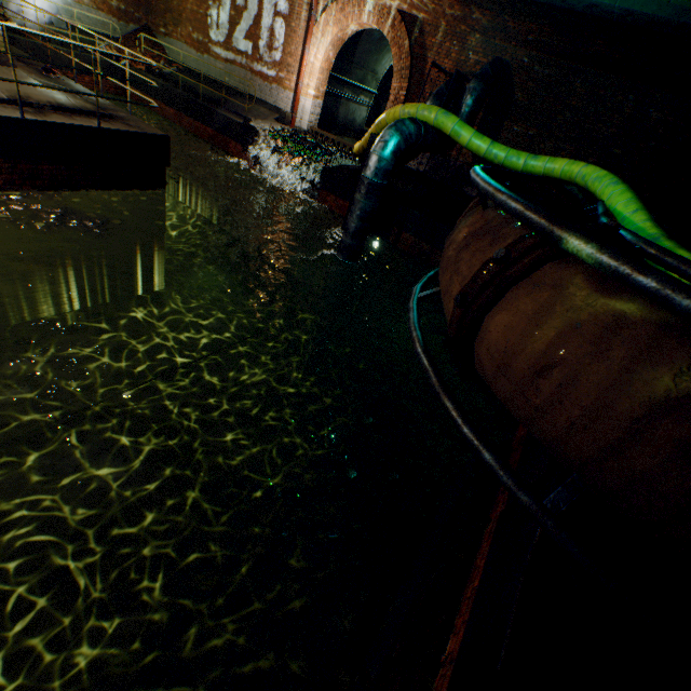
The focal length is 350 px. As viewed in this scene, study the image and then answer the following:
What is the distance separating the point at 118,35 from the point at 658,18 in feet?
68.3

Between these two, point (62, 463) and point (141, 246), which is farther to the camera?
point (141, 246)

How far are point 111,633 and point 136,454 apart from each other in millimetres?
3152

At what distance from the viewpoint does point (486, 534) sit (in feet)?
12.6

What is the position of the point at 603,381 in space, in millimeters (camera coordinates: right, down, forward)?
(1072, 151, 1438)

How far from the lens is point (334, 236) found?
12.2 m

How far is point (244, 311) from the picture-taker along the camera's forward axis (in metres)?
12.4

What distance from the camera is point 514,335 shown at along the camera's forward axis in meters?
1.76

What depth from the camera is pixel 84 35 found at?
586 inches

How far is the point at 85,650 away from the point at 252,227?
43.0 feet

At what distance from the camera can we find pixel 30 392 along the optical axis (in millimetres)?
7523

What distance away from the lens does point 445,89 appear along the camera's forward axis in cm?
1002

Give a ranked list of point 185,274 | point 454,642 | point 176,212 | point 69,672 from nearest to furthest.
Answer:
point 454,642
point 69,672
point 185,274
point 176,212

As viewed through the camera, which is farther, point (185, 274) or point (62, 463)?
point (185, 274)

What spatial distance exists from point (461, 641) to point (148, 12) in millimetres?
24587

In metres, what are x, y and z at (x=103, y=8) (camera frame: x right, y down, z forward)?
(-10.52, -14.65, 15.00)

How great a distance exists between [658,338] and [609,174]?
6840mm

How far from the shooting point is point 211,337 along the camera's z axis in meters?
10.8

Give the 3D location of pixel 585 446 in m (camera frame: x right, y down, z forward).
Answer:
(1.05, 0.44, 1.52)

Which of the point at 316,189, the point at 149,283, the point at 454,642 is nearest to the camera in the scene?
the point at 454,642

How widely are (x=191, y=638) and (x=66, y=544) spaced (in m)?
2.77

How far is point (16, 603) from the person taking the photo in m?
5.29
